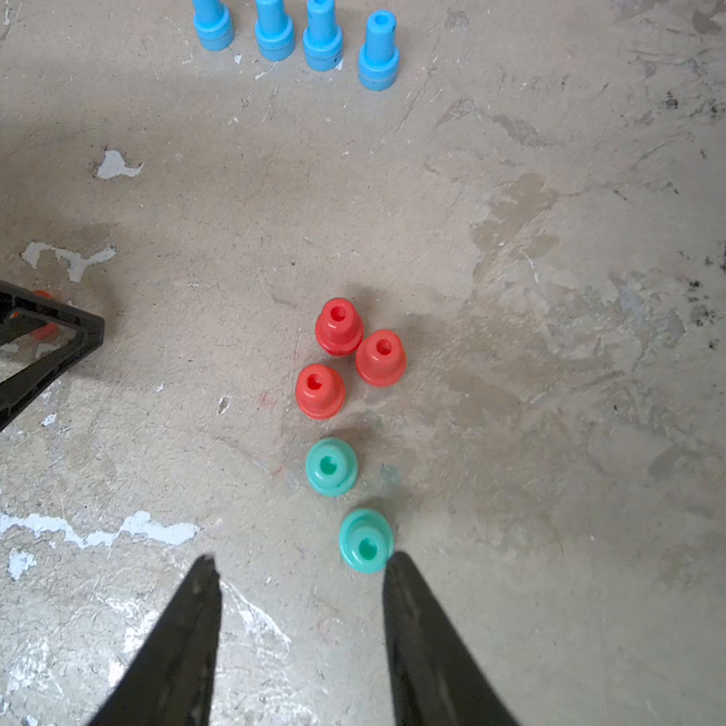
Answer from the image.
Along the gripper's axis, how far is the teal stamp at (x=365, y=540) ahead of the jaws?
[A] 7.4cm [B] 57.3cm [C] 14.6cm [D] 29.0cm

A

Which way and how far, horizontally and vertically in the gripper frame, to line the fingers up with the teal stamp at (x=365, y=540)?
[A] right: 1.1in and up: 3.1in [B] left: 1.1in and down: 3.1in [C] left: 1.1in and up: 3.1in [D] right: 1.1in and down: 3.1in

D

